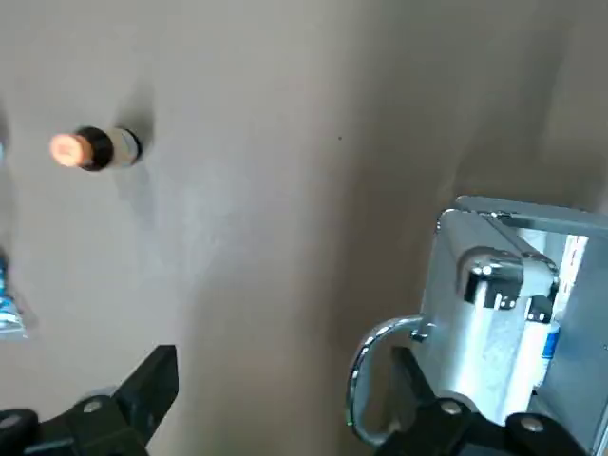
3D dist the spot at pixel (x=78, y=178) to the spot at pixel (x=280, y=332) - 315mm
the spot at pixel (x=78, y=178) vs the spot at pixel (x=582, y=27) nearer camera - the spot at pixel (x=582, y=27)
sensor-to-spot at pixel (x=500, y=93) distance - 399mm
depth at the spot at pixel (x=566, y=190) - 420mm
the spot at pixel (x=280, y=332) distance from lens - 482mm
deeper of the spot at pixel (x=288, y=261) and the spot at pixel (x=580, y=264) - the spot at pixel (x=288, y=261)
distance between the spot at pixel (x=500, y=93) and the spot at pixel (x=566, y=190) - 137mm
